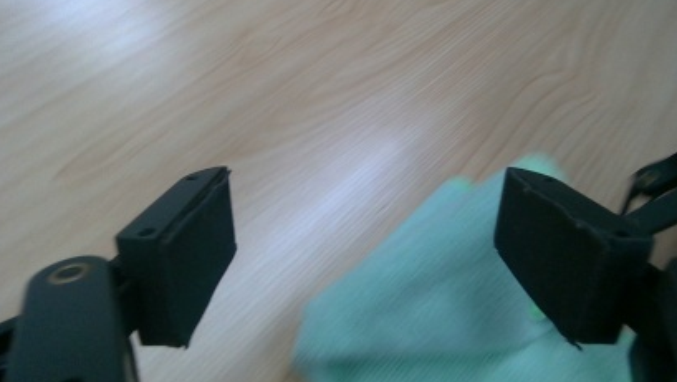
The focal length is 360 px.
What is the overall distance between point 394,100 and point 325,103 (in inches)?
1.82

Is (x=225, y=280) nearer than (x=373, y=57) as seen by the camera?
Yes

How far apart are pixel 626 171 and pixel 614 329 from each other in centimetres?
20.8

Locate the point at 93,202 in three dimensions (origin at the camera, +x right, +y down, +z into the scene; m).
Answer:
(-0.128, 0.006, 0.187)

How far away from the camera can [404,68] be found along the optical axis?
0.820 feet

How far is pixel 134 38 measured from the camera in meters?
0.24

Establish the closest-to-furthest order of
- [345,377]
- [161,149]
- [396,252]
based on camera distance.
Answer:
1. [345,377]
2. [396,252]
3. [161,149]

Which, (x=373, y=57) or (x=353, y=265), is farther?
(x=373, y=57)

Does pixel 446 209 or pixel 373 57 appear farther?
pixel 373 57

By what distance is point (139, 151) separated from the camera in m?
0.20

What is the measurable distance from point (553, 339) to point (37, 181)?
0.913 feet

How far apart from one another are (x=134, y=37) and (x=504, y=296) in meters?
0.27

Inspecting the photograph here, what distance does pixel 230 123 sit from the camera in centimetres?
21.7

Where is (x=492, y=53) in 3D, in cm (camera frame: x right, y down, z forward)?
(11.5, -10.2, 26.6)

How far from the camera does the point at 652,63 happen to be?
28.1 cm

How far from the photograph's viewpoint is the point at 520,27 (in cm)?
28.3

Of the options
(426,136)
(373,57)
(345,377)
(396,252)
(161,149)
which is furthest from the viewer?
(373,57)

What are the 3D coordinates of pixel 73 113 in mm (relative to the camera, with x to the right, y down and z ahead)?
(-154, -45, 209)

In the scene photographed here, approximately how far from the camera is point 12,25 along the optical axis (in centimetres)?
23.3

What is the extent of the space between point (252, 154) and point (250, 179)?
0.64 inches

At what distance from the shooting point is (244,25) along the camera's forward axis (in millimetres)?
253

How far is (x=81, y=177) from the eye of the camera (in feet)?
0.63

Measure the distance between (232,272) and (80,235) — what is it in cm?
7.9
